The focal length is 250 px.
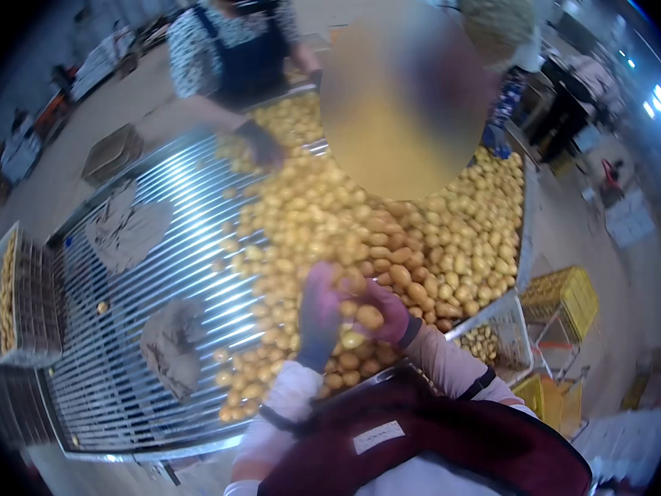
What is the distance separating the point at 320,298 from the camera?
39.2cm

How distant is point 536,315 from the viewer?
3.033 ft

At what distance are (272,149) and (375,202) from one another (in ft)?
1.100

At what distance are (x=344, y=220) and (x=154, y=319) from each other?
603mm

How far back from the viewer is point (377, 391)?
1.510 feet

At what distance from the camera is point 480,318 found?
53.5 centimetres

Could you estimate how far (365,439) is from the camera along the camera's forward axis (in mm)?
254

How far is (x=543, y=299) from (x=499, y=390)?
1.009 meters

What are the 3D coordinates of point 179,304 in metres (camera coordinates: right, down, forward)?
(-0.411, 0.150, 0.588)

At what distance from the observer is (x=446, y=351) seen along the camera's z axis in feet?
1.241

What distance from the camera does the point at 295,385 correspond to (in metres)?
0.368

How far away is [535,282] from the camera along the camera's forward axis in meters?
1.111

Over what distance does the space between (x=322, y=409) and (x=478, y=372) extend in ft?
0.974

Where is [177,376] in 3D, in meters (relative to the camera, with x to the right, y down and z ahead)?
(-0.404, 0.332, 0.510)

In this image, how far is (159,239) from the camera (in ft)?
2.157

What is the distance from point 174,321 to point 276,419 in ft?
1.350

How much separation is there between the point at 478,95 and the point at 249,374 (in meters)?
1.134

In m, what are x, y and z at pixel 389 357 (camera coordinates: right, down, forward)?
(0.126, 0.236, 0.500)
